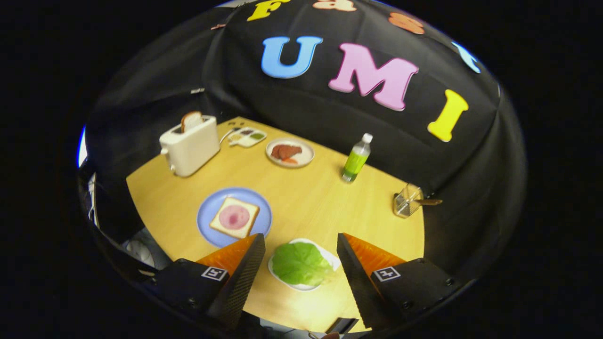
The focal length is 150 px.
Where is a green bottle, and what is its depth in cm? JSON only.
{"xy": [356, 159], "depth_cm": 48.0}
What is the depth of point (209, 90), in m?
0.853
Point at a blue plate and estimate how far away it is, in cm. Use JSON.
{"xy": [209, 207], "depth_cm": 34.2}
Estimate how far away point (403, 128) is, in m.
0.586
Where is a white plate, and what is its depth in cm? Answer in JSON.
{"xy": [306, 149], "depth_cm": 67.1}
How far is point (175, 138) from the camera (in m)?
0.329
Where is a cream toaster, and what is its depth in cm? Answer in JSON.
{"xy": [190, 147], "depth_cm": 39.0}
